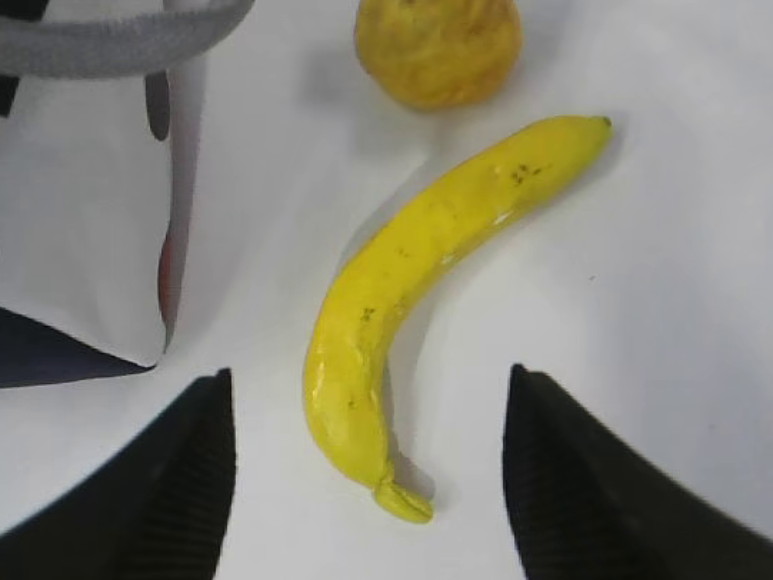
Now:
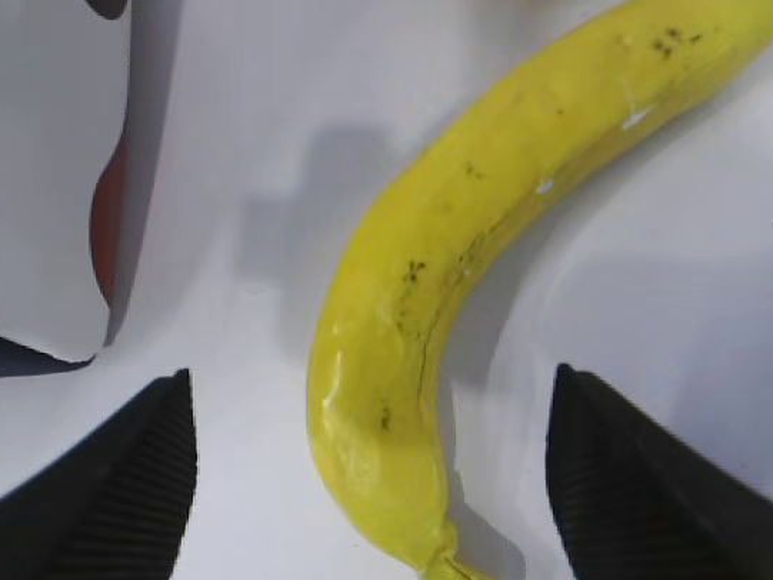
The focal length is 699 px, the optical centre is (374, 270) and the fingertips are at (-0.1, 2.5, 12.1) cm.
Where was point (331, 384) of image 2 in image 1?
[317, 382]
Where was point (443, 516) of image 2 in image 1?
[385, 458]
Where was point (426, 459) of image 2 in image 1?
[375, 425]
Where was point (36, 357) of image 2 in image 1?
[120, 364]
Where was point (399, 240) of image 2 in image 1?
[357, 295]
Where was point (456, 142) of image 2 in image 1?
[392, 234]
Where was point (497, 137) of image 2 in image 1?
[417, 231]
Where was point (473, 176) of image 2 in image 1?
[403, 255]
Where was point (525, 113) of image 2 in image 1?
[433, 217]
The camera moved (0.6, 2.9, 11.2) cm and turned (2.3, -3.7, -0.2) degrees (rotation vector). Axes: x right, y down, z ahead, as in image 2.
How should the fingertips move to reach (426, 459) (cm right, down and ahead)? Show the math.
In image 1: (375, 425)
Lens distortion: small
Without the rotation = (375, 425) rotated by (-2.3, 3.7, 0.2) degrees = (420, 455)
Disparity in x = 420 - 426 = -6 px, too small to triangulate
Depth by eye: about 16.4 cm
Right of the camera = (x - centre x) * depth / focal length = (426 - 374) * 16.4 / 699 = 1.2 cm
Down from the camera = (y - centre y) * depth / focal length = (459 - 270) * 16.4 / 699 = 4.4 cm
Offset = (right, down, depth) - fingertips = (1.2, 4.4, 16.4) - (-0.1, 2.5, 12.1) = (1.3, 1.9, 4.3) cm
If I closed now, would that point be between the fingertips? no
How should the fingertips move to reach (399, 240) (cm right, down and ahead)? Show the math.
In image 1: (357, 295)
Lens distortion: small
Without the rotation = (357, 295) rotated by (-2.3, 3.7, 0.2) degrees = (402, 323)
Disparity in y = 323 - 240 = 83 px
Pixels from centre = 323 - 270 = 53 px
Depth = (focal length * move down - pixels from centre * move ahead) / disparity = (699 * 2.9 - 53 * 11.2) / 83 = (2027.1 - 593.6) / 83 = 1433.5 / 83 = 17.3 cm
Right of the camera = (x - centre x) * depth / focal length = (399 - 374) * 17.3 / 699 = 0.6 cm
Down from the camera = (y - centre y) * depth / focal length = (240 - 270) * 17.3 / 699 = -0.7 cm
Offset = (right, down, depth) - fingertips = (0.6, -0.7, 17.3) - (-0.1, 2.5, 12.1) = (0.7, -3.2, 5.2) cm
If I closed now, would that point be between the fingertips? no
